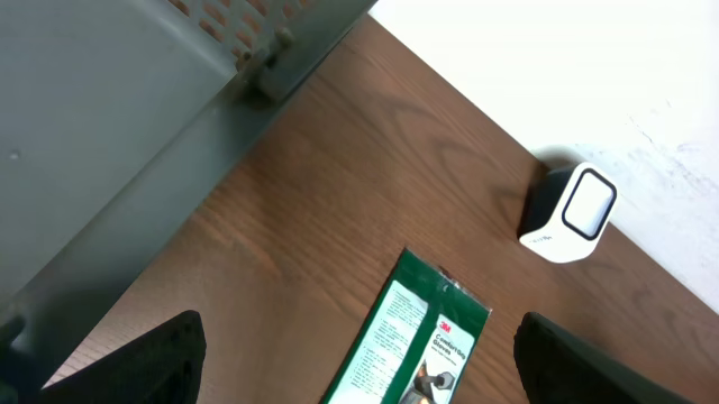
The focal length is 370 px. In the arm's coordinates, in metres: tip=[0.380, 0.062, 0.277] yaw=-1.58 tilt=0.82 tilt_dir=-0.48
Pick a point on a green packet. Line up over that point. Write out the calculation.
Green packet: pixel (412, 346)
Spot straight below the gripper: (227, 306)
Gap right in the image ≈ 0.196 m
Gap up in the image ≈ -0.043 m
Image right, in the arm's axes = (cos(yaw), sin(yaw)) = (cos(-1.58), sin(-1.58)) = (-0.009, -1.000)
Image up, in the arm's axes = (-sin(yaw), cos(yaw)) = (1.000, -0.009)
Move = gap right · image right + gap up · image up = 0.196 · (-0.009, -1.000) + (-0.043) · (1.000, -0.009) = (-0.045, -0.196) m
Goal = tip + move = (0.380, 0.062) + (-0.045, -0.196) = (0.335, -0.134) m
Length of the move = √((-0.045)² + (-0.196)²) = 0.201 m
Lined up to begin with (within 0.02 m)? 0.201 ≥ 0.02, so no
